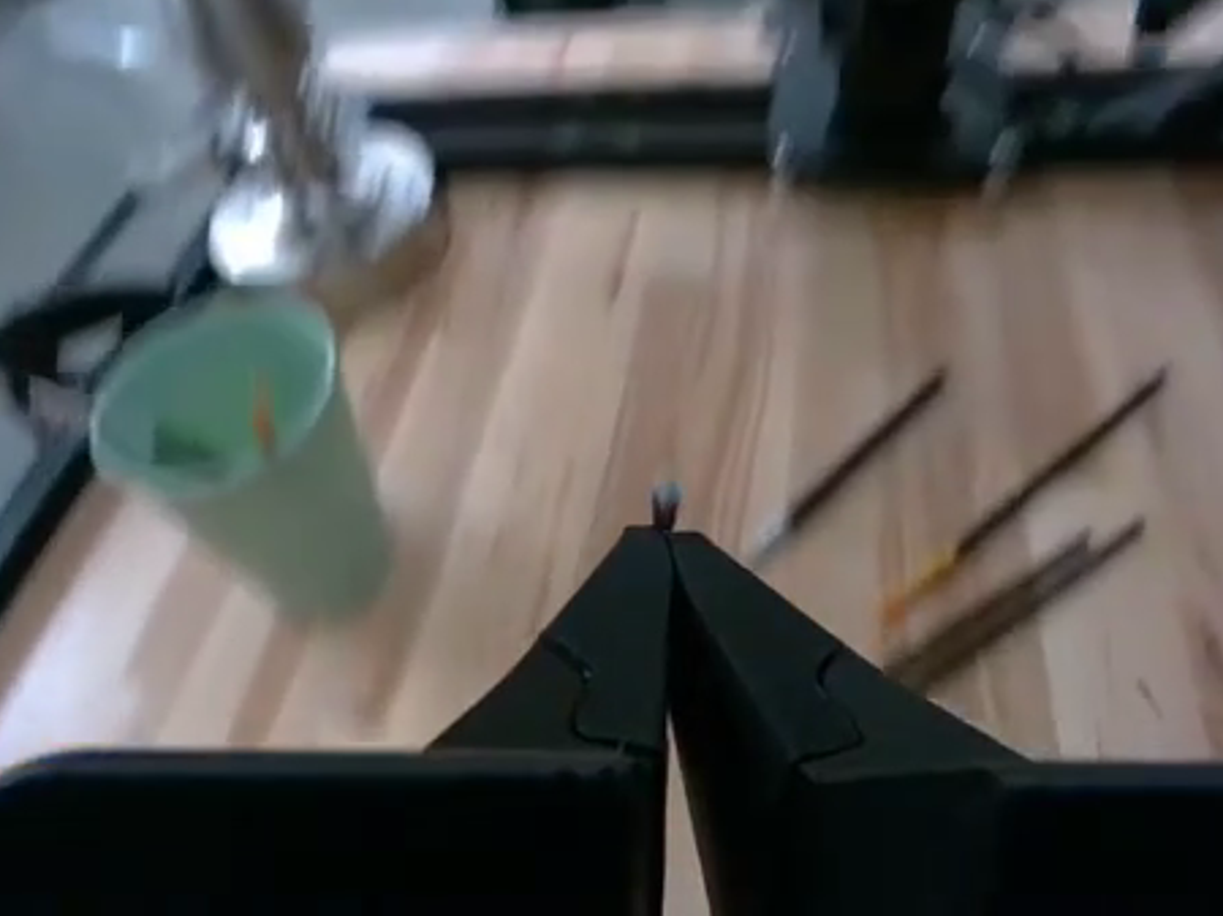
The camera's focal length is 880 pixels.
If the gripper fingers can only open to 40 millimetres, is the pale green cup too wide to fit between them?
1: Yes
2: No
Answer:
1
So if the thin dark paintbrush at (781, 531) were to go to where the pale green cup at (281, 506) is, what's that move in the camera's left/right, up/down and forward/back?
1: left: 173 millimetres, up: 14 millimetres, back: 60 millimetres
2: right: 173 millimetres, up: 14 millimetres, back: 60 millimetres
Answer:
1
